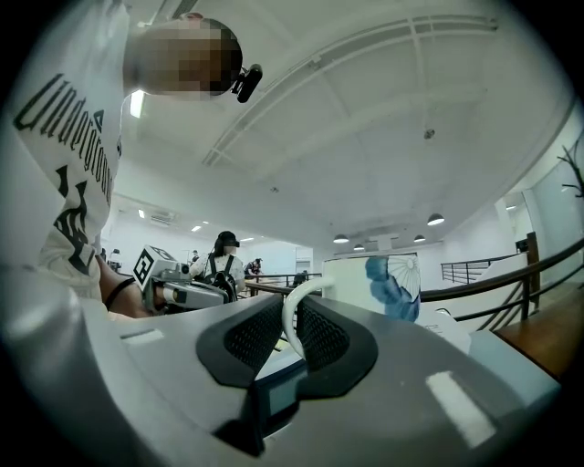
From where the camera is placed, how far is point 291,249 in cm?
632.3

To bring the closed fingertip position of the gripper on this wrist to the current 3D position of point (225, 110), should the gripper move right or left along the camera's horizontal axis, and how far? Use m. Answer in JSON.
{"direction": "left", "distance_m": 1.100}

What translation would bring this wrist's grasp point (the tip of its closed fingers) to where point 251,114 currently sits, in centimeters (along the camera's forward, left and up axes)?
(171.6, 67.2, 192.4)

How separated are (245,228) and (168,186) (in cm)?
220.3

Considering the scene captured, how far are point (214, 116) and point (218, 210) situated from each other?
209.6 cm

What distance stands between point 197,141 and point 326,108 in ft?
8.401

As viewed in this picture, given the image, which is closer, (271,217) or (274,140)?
(274,140)

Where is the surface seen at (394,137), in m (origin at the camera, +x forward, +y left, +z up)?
(2.205, -2.157, 1.942)

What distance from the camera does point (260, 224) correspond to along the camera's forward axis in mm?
4097

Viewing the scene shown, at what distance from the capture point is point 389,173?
3.292m

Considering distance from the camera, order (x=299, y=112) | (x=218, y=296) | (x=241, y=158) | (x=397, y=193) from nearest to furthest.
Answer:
(x=218, y=296) < (x=299, y=112) < (x=241, y=158) < (x=397, y=193)

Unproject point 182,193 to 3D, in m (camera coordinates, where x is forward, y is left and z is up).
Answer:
(2.553, 2.456, 0.780)

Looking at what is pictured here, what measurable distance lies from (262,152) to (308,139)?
3.510 feet

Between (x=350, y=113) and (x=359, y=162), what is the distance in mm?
1413

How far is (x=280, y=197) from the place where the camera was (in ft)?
14.585

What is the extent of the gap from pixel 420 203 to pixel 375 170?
308.6 centimetres

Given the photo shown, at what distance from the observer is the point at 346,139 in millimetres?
2490

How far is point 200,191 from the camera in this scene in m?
2.824

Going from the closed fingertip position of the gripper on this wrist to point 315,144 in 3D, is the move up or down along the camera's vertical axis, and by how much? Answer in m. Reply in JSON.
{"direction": "up", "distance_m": 1.813}

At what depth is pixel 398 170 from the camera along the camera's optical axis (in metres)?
3.085

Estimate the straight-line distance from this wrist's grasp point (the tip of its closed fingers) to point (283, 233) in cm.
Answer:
466.0

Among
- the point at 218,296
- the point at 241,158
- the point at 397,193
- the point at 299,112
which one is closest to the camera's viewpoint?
the point at 218,296

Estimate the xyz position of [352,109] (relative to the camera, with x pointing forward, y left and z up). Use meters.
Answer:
(1.833, -1.034, 2.060)

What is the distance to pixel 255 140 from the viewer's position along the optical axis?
2.493 metres

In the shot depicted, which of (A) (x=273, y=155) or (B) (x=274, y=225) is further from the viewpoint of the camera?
(B) (x=274, y=225)

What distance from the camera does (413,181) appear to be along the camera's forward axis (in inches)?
131.28
